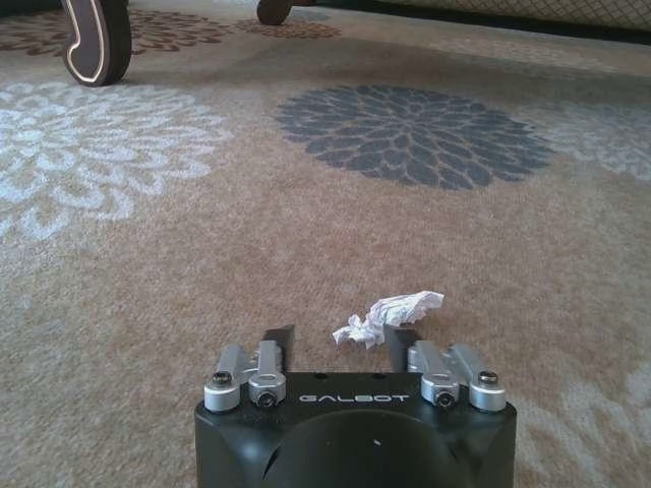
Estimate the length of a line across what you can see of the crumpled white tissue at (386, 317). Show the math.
Physical size: about 6.4 cm
Opposite edges: (346, 341), (432, 292)
Apparent size = sqrt((432 - 346)^2 + (341 - 292)^2) = 99 px
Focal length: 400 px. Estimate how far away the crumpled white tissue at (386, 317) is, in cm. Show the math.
Distance from the camera = focal length * physical size / apparent size = 400 * 6.4 / 99 = 25.9 cm
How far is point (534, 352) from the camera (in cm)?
25.2
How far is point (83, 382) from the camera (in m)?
0.216
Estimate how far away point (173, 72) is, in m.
0.688
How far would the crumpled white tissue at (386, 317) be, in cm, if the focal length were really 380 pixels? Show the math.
Distance from the camera = focal length * physical size / apparent size = 380 * 6.4 / 99 = 24.6 cm
